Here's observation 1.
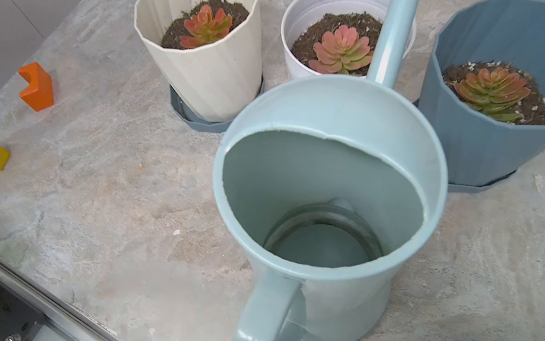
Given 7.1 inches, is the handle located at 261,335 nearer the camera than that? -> yes
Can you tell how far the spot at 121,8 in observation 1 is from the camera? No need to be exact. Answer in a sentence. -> The camera is 25 inches from the spot at 121,8 in observation 1.
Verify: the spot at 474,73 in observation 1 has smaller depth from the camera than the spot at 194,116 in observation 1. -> yes
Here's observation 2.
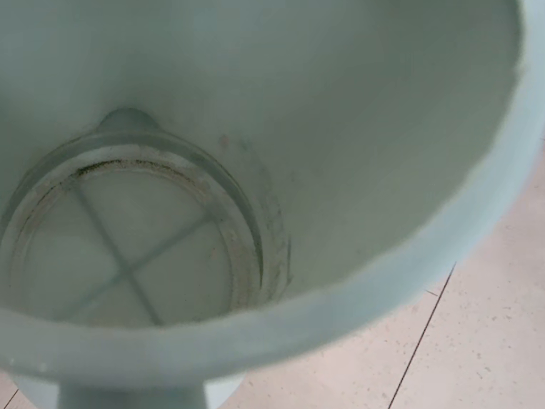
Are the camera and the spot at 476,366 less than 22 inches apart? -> yes
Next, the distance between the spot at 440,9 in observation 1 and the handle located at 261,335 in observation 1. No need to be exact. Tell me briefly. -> Close to 22 inches.
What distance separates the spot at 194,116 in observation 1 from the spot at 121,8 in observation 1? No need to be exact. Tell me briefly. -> Best guess: 13 inches.
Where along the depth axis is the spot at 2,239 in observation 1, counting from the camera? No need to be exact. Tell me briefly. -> 16 inches, roughly.
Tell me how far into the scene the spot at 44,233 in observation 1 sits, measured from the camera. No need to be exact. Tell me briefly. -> Looks like 16 inches.
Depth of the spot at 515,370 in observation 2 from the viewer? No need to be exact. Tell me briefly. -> Looks like 16 inches.
